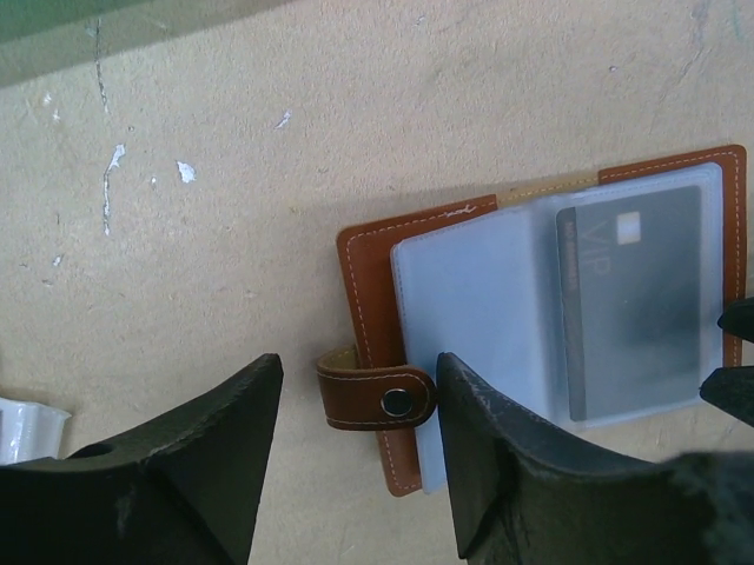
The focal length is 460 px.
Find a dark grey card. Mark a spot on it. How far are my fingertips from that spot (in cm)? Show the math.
Where the fingertips would meet: at (357, 363), depth ≈ 14.8 cm
Dark grey card: at (629, 250), depth ≈ 16.7 cm
Forward = object depth - fingertip depth = 16.7 - 14.8 = 1.9 cm
Right of the fingertips ≈ 9.9 cm
Down from the fingertips ≈ -3.8 cm
Distance = sqrt(forward^2 + right^2 + down^2) = sqrt(1.9^2 + 9.9^2 + (-3.8)^2) = 10.8 cm
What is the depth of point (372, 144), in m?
0.16
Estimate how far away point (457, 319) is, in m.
0.16
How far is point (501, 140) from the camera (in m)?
0.16
